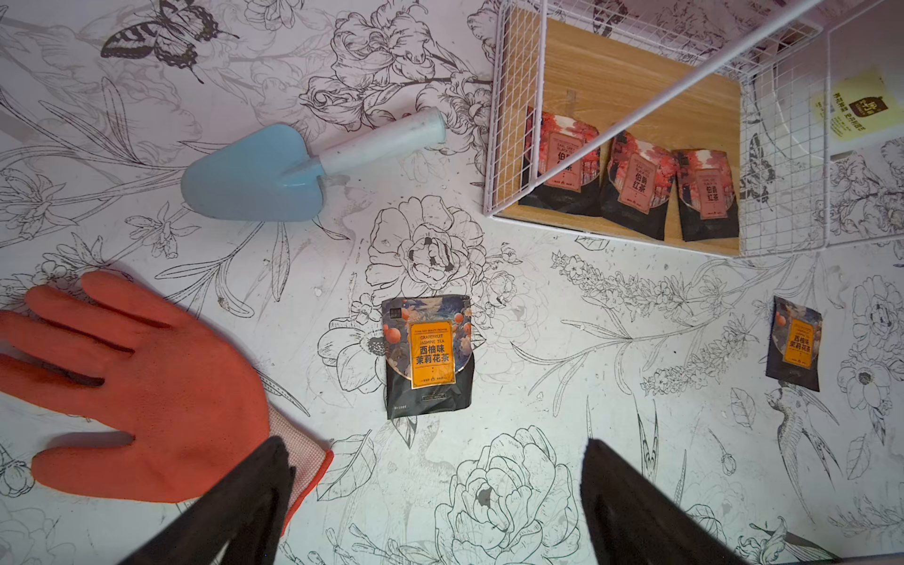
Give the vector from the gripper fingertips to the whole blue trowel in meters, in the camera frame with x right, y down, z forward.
[-0.140, -0.119, 0.146]
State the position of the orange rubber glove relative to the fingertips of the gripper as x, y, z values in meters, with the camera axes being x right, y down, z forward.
[-0.177, 0.025, 0.123]
